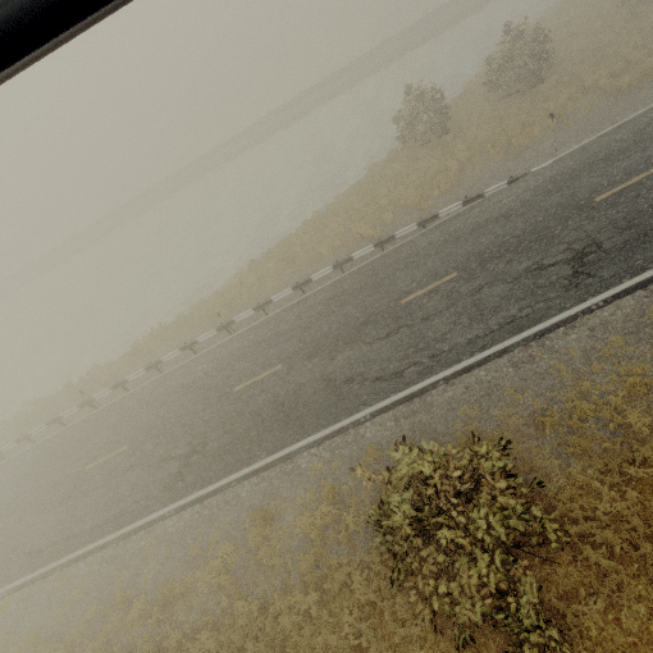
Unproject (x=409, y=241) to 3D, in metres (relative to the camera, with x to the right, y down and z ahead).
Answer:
(3.55, -3.70, 17.52)

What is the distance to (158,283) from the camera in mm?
29621

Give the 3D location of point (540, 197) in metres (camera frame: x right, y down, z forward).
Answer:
(8.09, -4.89, 15.29)

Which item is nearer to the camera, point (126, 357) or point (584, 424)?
point (584, 424)

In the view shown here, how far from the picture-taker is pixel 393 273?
54.0ft

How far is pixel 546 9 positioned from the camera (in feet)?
94.3

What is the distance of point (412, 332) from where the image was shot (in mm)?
13914

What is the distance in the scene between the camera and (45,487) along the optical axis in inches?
707

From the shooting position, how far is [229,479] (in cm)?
1364

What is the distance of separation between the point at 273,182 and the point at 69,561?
26702 mm

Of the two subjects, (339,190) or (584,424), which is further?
(339,190)

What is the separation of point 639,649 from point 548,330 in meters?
7.13

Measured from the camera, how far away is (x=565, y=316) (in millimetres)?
11747

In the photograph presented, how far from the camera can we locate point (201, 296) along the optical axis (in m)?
24.4

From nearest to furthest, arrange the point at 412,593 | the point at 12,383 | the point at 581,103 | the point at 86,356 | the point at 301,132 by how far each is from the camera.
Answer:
the point at 412,593 → the point at 581,103 → the point at 86,356 → the point at 12,383 → the point at 301,132

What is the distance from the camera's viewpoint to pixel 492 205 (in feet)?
53.8

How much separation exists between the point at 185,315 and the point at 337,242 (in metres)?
10.1

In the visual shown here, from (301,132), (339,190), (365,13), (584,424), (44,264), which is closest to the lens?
(584,424)

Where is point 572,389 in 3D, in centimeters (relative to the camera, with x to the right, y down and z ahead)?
(627, 159, 1050)

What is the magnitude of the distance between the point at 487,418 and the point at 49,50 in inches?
444
